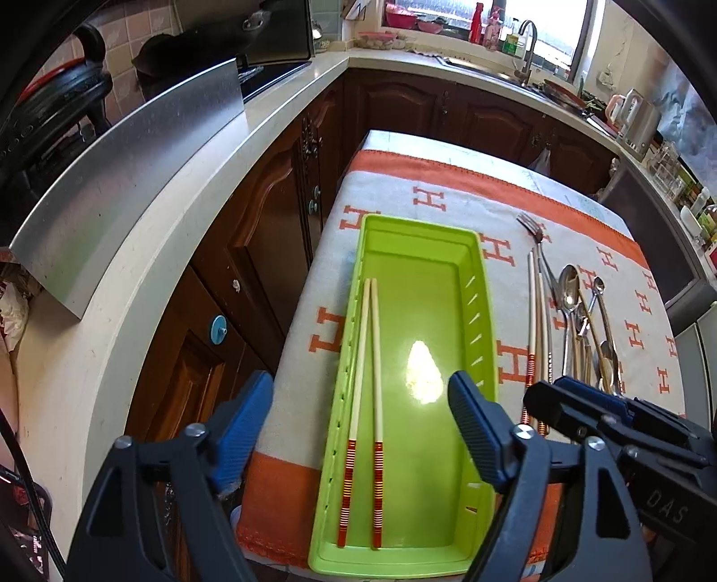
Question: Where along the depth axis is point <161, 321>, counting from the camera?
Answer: 205 mm or so.

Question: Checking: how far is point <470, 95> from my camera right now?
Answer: Roughly 646 mm from the viewpoint.

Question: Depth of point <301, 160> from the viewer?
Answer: It's roughly 510 mm from the lens.

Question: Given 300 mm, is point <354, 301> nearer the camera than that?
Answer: yes

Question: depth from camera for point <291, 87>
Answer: Around 374 mm.

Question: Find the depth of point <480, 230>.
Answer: That's 329 mm.

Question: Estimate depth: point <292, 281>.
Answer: The camera is 617 mm from point <292, 281>.

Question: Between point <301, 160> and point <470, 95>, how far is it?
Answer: approx 632 mm

